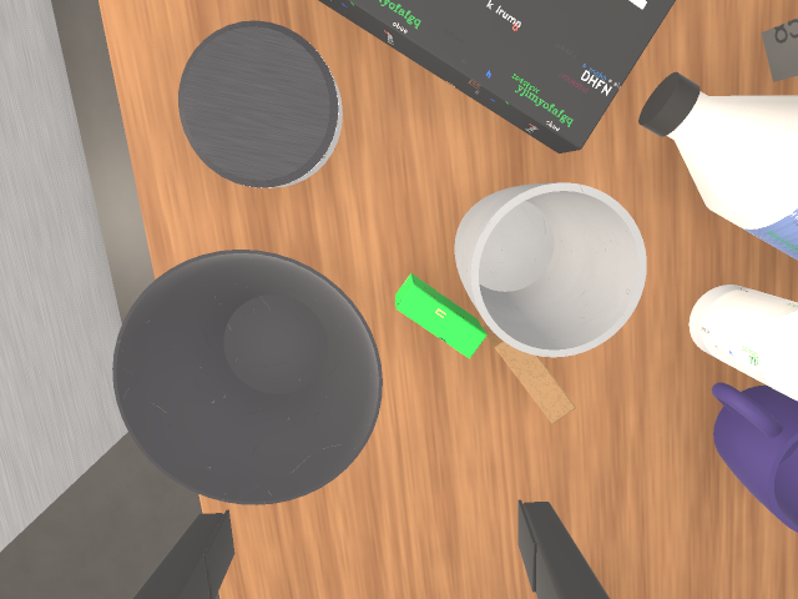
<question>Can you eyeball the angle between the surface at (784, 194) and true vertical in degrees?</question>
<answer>~59 deg</answer>
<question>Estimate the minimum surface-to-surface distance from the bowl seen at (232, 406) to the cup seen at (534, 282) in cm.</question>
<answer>~5.2 cm</answer>
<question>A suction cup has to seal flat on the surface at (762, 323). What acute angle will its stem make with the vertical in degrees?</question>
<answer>~90 deg</answer>
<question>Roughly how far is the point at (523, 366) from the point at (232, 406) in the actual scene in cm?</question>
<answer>~17.8 cm</answer>
